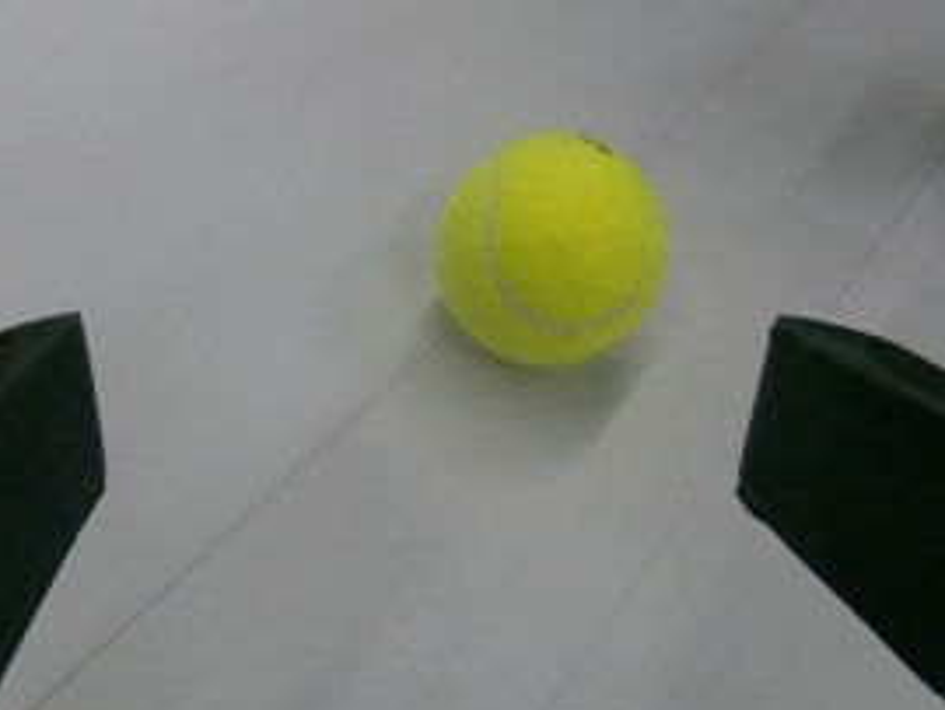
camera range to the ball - 7.7 in
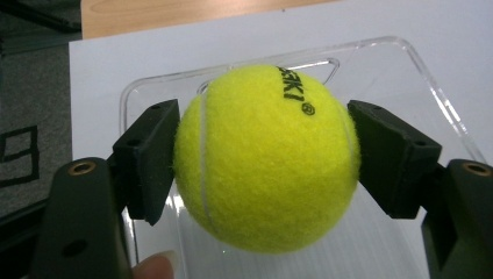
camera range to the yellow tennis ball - 3.0 in
